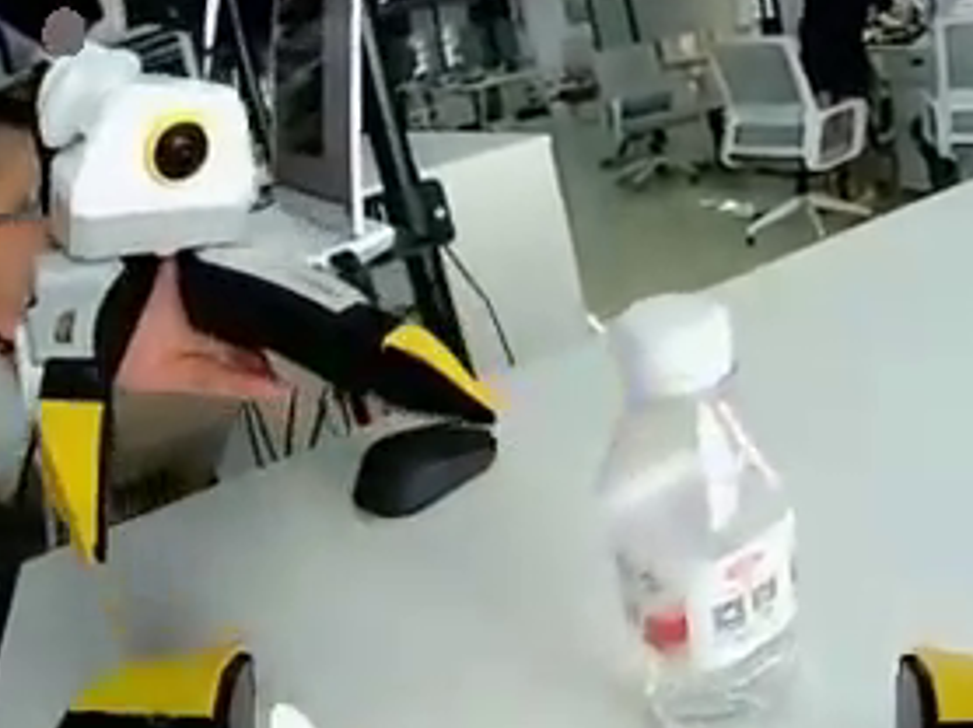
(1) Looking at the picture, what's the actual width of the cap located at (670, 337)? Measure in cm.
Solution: The cap located at (670, 337): about 3.2 cm.
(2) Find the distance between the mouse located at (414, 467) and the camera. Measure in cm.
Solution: The depth is 45.0 cm.
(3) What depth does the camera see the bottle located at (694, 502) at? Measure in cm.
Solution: Estimated at 19.8 cm.
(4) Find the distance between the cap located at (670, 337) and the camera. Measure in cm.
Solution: Somewhere near 18.9 cm.
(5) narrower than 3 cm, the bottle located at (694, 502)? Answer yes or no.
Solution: No.
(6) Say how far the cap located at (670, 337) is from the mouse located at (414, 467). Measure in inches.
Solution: The distance is about 11.8 in.
